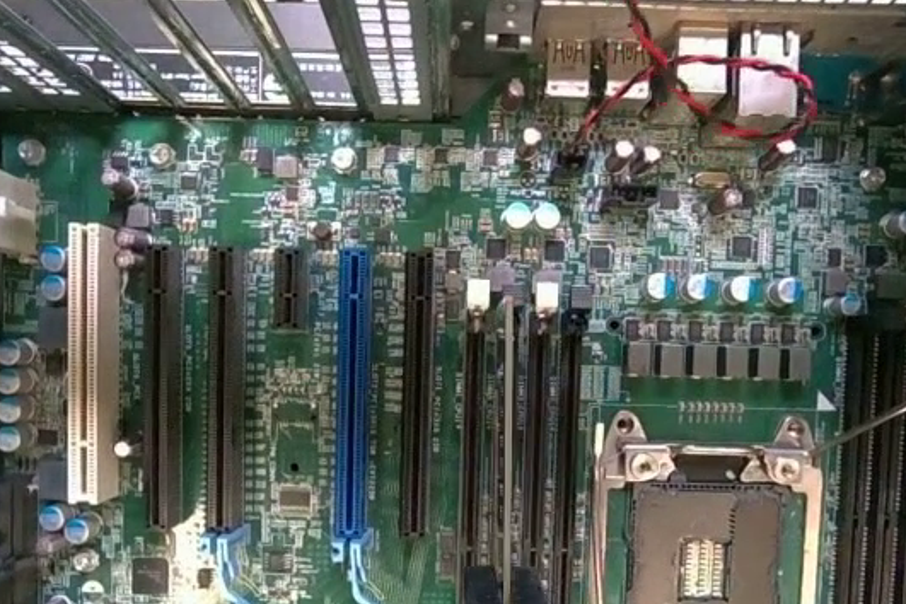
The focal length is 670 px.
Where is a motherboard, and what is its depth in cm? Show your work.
Location: (355, 364)
Edge pixels: (0, 437), (847, 394)
Apparent span = sqrt((847 - 0)**2 + (437 - 394)**2) = 848 px
Actual span ~ 27.1 cm
Distance from the camera = focal length * actual span / apparent span = 670 * 27.1 / 848 = 21.4 cm
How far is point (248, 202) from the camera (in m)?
0.213
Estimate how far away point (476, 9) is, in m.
0.182
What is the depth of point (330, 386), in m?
0.217
